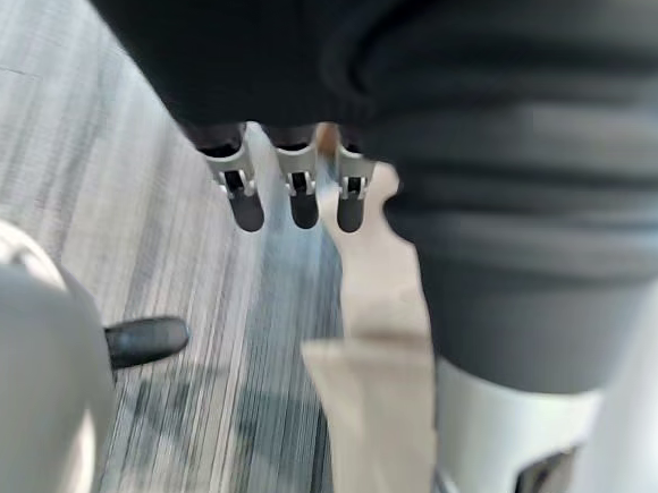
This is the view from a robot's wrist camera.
The distance from the camera to the floor at x=101, y=167 is 58.1 cm.
Depth comparison of pixel x=148, y=111 and pixel x=197, y=451: the farther is pixel x=148, y=111.
Pixel x=15, y=67 appears at a camera distance of 57.8 cm.
For pixel x=167, y=247 versus pixel x=503, y=44, the deeper object is pixel x=167, y=247.
Relative to the camera, pixel x=246, y=324 sits at a depth of 59.2 cm.
